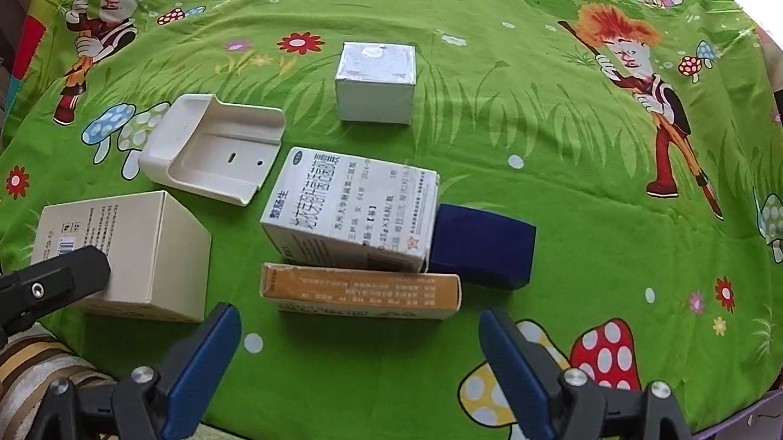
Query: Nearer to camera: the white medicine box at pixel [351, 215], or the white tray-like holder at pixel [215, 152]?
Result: white medicine box
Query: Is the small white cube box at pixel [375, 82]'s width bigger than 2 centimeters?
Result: Yep
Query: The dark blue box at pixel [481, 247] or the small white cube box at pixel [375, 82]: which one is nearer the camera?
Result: dark blue box
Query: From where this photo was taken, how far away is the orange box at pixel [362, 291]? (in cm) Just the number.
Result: 12.6
